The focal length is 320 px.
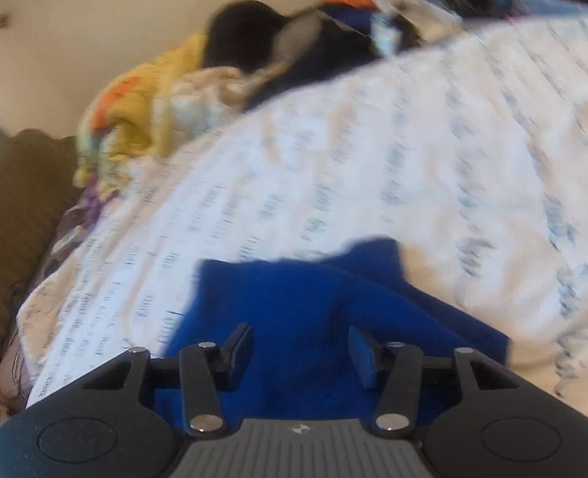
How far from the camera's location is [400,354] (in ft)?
0.27

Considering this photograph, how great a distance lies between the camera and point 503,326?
0.12 metres

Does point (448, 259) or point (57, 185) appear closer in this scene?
point (448, 259)

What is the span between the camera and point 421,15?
1.541 ft

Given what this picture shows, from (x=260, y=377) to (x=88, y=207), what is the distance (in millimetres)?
930

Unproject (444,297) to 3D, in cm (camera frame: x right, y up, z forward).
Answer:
(8.1, -3.1, 15.5)

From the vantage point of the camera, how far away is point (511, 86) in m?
0.25

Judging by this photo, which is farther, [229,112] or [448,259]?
[229,112]

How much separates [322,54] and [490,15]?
42.2 centimetres

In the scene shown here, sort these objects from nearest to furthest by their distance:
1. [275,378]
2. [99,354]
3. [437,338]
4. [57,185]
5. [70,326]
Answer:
[437,338]
[275,378]
[99,354]
[70,326]
[57,185]

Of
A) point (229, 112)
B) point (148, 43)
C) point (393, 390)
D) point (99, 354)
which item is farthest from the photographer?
point (148, 43)

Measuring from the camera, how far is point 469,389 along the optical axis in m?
0.06

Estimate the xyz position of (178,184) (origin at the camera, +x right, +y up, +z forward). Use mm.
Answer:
(-191, 92, 497)

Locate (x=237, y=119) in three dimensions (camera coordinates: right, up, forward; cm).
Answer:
(-11.4, 23.8, 59.4)

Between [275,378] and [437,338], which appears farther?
[275,378]

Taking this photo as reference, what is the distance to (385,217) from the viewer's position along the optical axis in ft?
0.72

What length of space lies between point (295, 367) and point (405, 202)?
0.15m

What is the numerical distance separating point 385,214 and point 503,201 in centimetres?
8.7

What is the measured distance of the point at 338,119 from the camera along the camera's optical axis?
36.6 cm

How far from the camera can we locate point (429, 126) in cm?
26.9

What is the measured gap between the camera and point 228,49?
0.72 m

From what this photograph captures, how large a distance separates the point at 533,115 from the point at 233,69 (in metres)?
0.65

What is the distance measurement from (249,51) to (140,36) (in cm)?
144.4
